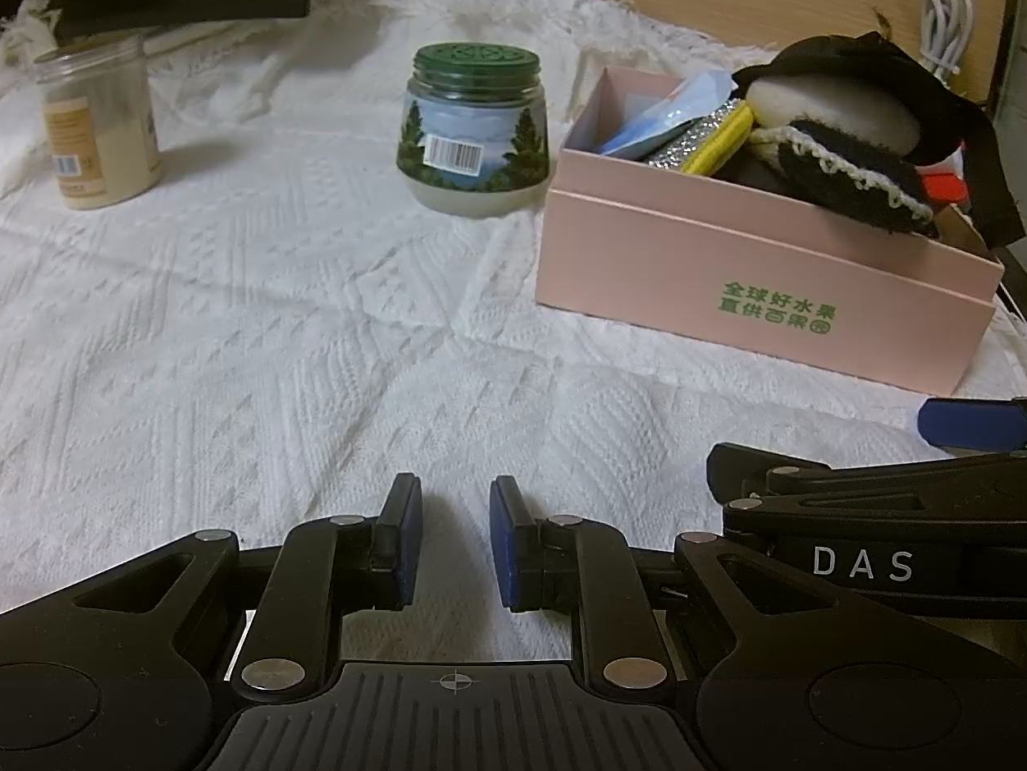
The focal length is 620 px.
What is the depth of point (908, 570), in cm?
7.9
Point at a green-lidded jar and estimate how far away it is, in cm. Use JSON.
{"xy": [472, 152], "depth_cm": 28.5}
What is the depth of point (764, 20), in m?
0.403
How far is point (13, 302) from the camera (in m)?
0.239
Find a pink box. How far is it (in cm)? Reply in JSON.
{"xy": [658, 248], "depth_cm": 21.5}
